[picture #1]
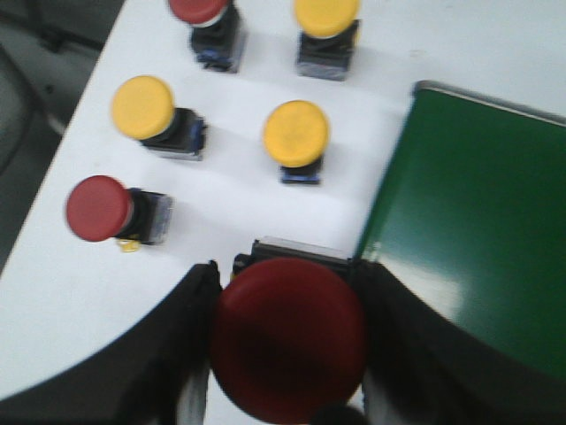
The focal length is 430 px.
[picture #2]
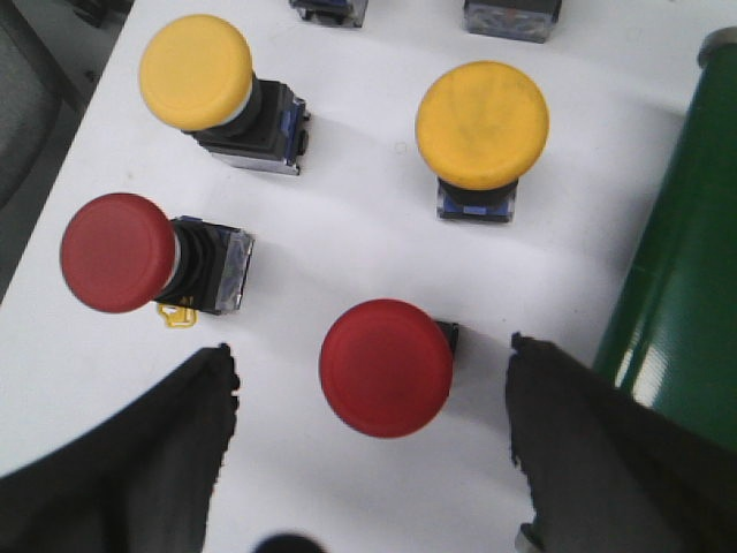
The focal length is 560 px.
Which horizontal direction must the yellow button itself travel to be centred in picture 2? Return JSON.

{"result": "left"}

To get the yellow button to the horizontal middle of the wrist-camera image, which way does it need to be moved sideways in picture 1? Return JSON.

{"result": "right"}

